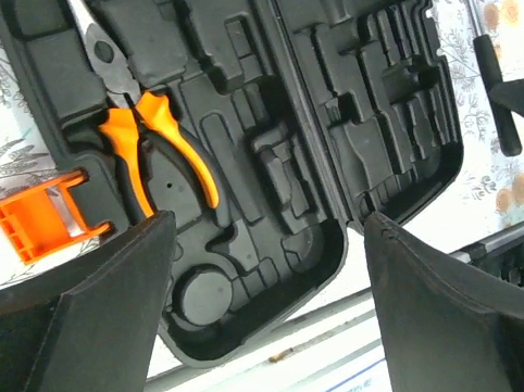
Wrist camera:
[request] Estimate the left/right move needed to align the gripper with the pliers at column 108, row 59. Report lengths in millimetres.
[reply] 87 mm left
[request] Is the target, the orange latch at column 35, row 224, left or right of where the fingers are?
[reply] left
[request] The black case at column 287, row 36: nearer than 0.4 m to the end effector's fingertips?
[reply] yes
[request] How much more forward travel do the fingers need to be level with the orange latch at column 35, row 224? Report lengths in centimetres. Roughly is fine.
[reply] 4 cm
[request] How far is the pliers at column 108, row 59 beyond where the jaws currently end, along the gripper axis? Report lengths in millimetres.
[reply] 107 mm
